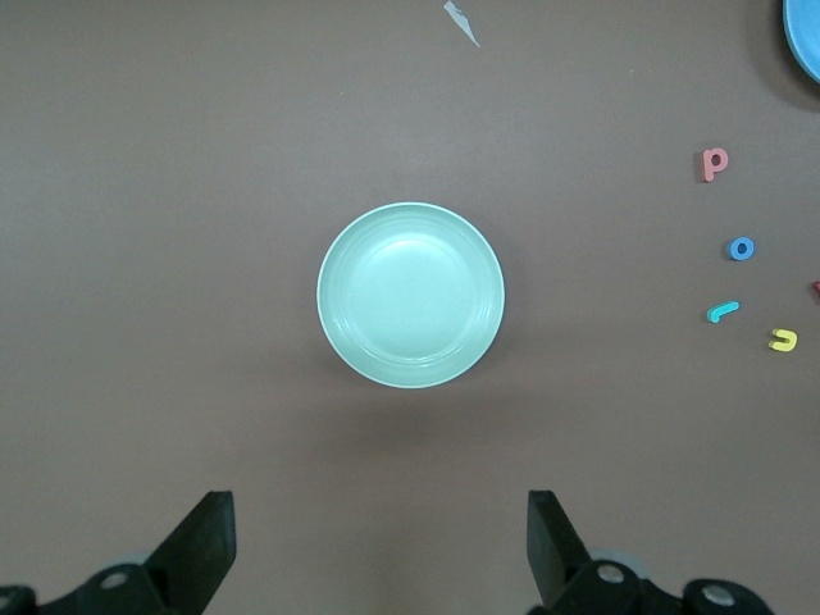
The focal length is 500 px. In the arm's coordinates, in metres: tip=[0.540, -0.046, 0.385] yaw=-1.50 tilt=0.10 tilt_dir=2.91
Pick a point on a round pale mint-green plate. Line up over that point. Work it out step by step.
Round pale mint-green plate: pixel (411, 281)
Going straight down, the gripper lands at: (415, 306)
Gap right in the picture ≈ -0.003 m
Gap up in the picture ≈ 0.027 m
Picture right, in the arm's axes = (cos(yaw), sin(yaw)) = (cos(-1.50), sin(-1.50)) = (0.071, -0.997)
Picture up, in the arm's axes = (-sin(yaw), cos(yaw)) = (0.997, 0.071)
Move = gap right × picture right + gap up × picture up = -0.003 × (0.071, -0.997) + 0.027 × (0.997, 0.071) = (0.027, 0.005) m
Goal = tip + move = (0.540, -0.046) + (0.027, 0.005) = (0.567, -0.041) m
Distance to move = √(0.027² + 0.005²) = 0.027 m
Lined up before moving (within 0.02 m)? 0.027 ≥ 0.02, so no
